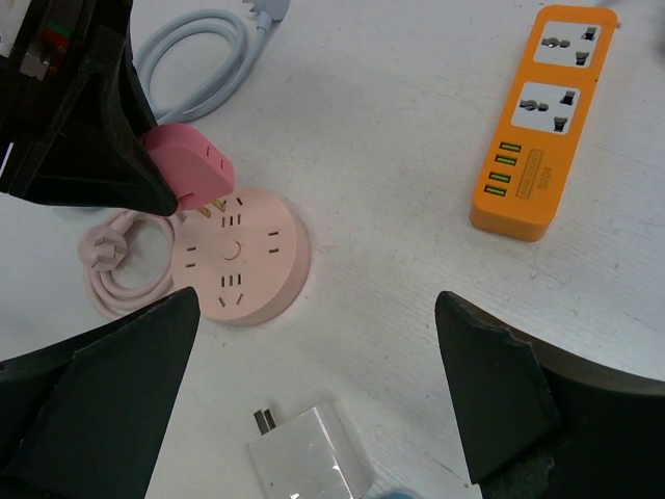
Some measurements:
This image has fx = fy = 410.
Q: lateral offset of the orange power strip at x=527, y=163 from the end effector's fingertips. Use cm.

Right 12.5 cm.

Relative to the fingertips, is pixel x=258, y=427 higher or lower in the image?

Lower.

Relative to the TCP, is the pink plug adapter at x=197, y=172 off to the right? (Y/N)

N.

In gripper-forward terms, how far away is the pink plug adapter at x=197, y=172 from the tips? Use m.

0.100 m.

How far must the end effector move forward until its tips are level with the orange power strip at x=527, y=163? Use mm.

120 mm.

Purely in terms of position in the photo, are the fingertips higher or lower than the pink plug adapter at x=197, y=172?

Lower.

